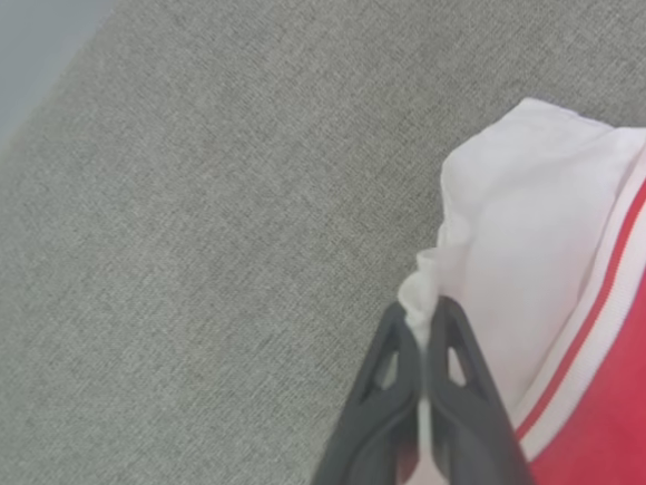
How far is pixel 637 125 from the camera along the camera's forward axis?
0.560 feet

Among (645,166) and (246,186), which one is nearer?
(645,166)

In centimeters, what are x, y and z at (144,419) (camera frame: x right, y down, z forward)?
(-6.6, 6.7, 22.1)

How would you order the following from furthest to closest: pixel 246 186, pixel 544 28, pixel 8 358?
pixel 8 358 → pixel 246 186 → pixel 544 28

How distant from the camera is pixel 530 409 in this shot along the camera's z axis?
0.540 feet

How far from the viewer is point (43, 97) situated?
26.3 cm

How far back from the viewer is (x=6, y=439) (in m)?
0.243

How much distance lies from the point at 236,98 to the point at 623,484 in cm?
20.0

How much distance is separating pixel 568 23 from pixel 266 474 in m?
0.195

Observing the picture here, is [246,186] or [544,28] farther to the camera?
[246,186]

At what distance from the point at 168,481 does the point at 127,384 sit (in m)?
0.040

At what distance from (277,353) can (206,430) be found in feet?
0.131

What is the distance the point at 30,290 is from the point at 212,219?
8.5 cm

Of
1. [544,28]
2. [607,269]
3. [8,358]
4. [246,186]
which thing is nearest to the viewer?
[607,269]

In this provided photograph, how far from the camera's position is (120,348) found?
22.9cm

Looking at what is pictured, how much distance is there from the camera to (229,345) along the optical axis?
0.212 m

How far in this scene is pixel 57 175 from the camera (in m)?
0.252

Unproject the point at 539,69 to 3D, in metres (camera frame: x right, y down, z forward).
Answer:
(0.076, -0.062, 0.184)

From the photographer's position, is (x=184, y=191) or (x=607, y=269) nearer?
(x=607, y=269)

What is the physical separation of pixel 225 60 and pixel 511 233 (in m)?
0.134

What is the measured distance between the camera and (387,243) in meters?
0.196

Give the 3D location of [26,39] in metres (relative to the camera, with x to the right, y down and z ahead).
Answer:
(-0.187, -0.130, 0.403)

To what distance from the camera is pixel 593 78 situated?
0.581 feet
